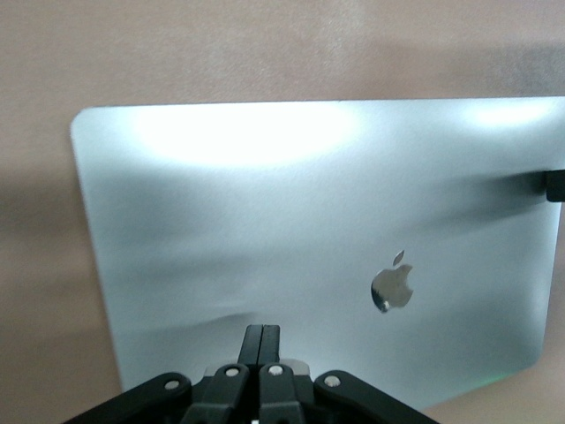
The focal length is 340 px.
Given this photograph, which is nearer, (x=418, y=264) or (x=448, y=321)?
(x=418, y=264)

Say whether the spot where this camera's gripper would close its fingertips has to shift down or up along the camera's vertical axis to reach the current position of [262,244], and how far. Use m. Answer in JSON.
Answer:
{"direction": "up", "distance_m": 0.048}

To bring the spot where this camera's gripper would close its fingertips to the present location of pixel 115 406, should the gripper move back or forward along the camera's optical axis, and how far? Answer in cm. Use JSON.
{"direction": "back", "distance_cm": 6.5}

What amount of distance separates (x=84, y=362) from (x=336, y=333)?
0.134m

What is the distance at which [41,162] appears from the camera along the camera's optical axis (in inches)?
5.54

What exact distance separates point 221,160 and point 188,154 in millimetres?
15

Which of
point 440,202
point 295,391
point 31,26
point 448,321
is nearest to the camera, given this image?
point 295,391

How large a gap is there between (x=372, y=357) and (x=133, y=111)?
19.5cm

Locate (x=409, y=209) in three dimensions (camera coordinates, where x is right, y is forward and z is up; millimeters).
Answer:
(74, 203, 4)

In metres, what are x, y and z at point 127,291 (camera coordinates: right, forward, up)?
(-0.073, 0.158, -0.035)

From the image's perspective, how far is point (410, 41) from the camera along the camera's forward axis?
0.605 ft

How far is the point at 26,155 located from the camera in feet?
0.454

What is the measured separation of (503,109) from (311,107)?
0.131 metres

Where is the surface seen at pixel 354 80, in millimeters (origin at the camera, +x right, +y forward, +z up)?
(36, 178, 71)

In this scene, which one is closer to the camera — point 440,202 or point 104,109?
point 104,109

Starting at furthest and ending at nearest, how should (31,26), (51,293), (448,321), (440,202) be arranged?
(448,321) > (440,202) > (51,293) > (31,26)

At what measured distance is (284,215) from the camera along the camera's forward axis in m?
0.176

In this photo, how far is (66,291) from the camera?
15.4 cm

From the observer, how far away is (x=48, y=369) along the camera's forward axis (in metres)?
0.159

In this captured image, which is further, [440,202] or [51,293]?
[440,202]

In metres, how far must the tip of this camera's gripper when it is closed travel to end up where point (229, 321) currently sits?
0.025

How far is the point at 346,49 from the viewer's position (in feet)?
0.570

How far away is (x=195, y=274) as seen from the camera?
0.168 m

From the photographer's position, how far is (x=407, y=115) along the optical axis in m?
0.188

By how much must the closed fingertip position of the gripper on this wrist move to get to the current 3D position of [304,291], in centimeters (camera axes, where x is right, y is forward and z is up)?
(2.1, 2.6, 2.0)

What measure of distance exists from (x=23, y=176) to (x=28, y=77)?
0.129 ft

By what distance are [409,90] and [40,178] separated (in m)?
0.187
